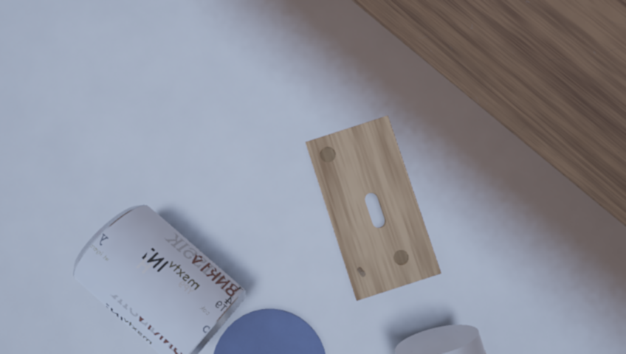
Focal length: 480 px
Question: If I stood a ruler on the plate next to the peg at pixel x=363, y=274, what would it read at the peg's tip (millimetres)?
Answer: 32

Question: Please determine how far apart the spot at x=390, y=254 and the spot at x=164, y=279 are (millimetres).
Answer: 177

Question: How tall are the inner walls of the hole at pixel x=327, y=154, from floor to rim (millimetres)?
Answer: 8

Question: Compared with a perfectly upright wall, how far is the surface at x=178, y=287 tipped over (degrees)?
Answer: 64

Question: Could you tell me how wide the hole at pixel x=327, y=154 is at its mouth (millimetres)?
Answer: 13

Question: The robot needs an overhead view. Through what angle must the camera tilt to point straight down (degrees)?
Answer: 5

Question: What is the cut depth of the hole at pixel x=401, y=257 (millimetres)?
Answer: 6

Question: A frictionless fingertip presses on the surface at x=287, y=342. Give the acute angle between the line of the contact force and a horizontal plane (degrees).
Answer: 90

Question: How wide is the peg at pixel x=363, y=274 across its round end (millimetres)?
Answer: 4

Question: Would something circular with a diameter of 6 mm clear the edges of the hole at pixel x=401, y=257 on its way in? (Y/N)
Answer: Y

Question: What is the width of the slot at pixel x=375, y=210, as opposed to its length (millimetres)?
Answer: 11

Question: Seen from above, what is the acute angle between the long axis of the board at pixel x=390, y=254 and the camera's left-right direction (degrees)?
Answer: 72

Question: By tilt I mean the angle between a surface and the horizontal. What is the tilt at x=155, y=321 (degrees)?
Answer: 17

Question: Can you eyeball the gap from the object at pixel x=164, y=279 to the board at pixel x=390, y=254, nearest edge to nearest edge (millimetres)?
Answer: 83

